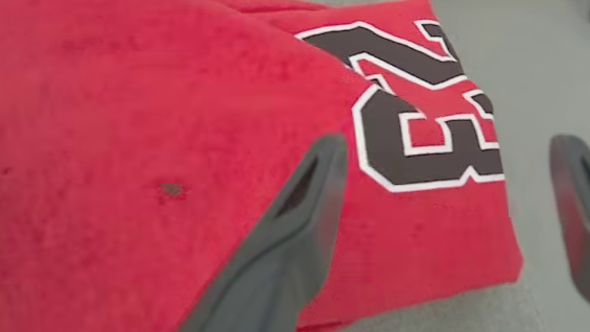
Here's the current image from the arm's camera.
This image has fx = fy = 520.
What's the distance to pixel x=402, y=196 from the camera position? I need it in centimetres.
Around 19 cm.

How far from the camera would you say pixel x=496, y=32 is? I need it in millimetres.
Around 764 mm.

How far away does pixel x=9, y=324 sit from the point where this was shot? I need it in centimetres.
Around 16 cm.

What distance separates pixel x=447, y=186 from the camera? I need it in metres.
Around 0.19 m.

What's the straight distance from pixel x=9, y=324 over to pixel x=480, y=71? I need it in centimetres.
Around 69 cm.

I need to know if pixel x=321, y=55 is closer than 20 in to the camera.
Yes.

